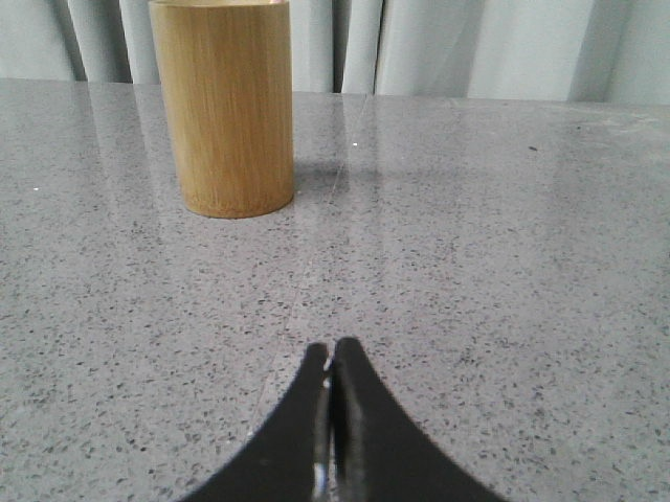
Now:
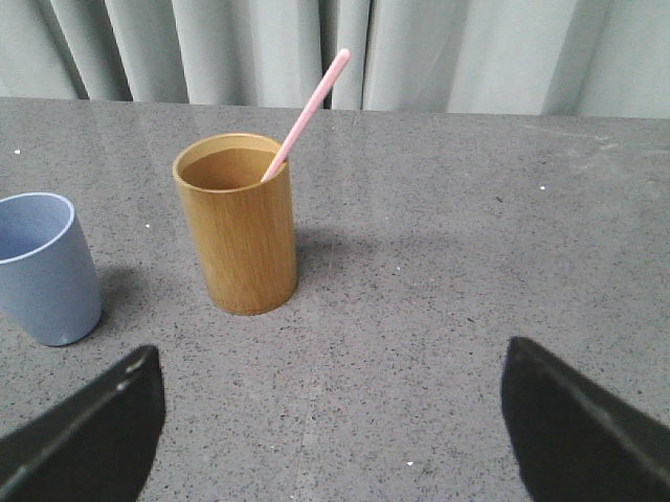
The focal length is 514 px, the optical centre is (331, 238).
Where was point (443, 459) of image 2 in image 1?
[489, 349]
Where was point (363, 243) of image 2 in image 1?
[375, 172]
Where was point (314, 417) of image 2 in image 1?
[305, 303]
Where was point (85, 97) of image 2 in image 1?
[83, 79]
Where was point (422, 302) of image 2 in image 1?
[448, 216]
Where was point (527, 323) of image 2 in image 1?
[585, 234]
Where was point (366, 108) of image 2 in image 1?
[379, 92]
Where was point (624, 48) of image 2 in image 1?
[653, 31]
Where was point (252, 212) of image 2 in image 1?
[240, 43]
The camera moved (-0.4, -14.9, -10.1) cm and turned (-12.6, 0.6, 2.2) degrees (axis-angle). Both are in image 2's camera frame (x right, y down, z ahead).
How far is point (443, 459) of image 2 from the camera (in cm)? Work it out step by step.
In image 1: (489, 349)
Lens distortion: small
With the camera's turn undone = (489, 349) rotated by (12.6, -0.6, -2.2) degrees = (482, 228)
Parallax in y = 228 - 459 = -231 px
Pixels from centre = 228 - 238 = -10 px
Depth = (focal length * move down - pixels from centre * move ahead) / parallax = (514 * (-14.9) - (-10) * (-10.1)) / (-231) = (-7658.6 - 101) / (-231) = -7759.6 / (-231) = 33.6 cm
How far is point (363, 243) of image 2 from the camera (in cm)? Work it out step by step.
In image 1: (375, 172)
Lens distortion: small
With the camera's turn undone = (375, 172) rotated by (12.6, -0.6, -2.2) degrees = (367, 50)
Parallax in y = 50 - 243 = -193 px
Pixels from centre = 50 - 238 = -188 px
Depth = (focal length * move down - pixels from centre * move ahead) / parallax = (514 * (-14.9) - (-188) * (-10.1)) / (-193) = (-7658.6 - 1898.8) / (-193) = -9557.4 / (-193) = 49.5 cm
